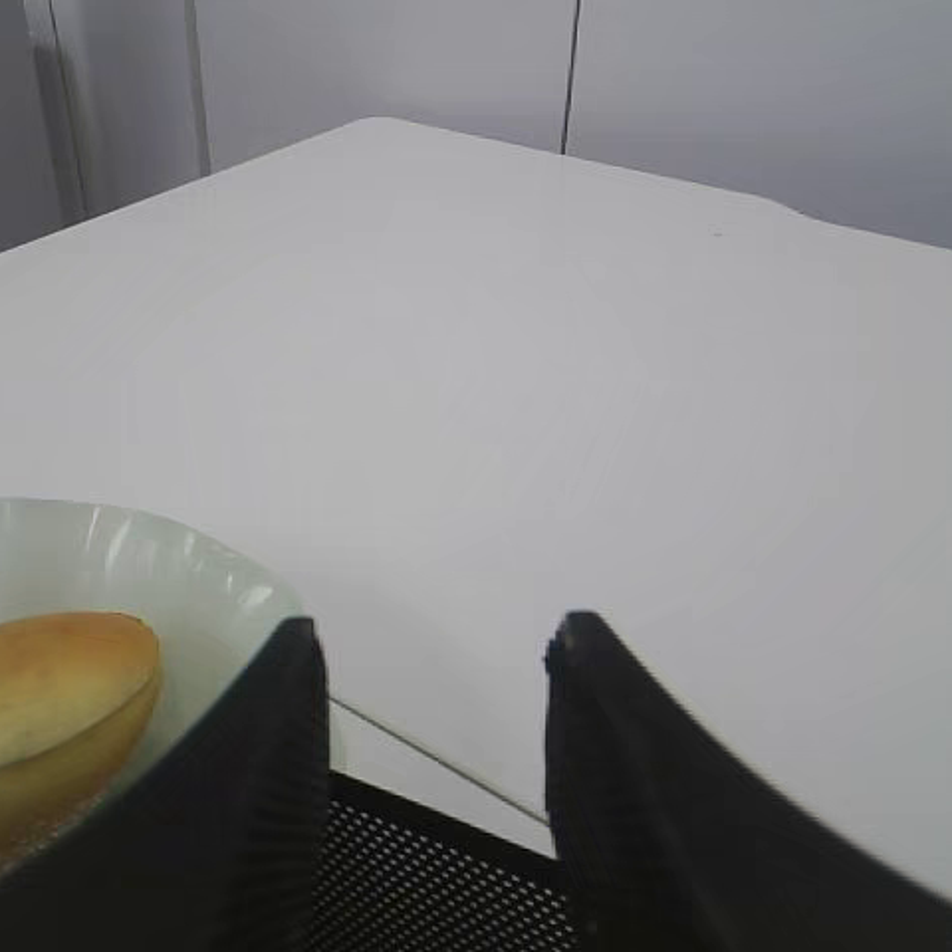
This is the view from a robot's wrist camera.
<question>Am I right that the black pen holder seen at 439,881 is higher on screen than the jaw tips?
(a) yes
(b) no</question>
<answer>b</answer>
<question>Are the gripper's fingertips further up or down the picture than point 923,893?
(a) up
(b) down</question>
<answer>a</answer>
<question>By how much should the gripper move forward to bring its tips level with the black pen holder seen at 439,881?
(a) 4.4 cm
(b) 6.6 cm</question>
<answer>a</answer>
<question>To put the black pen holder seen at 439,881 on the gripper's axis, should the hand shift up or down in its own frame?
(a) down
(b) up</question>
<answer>a</answer>
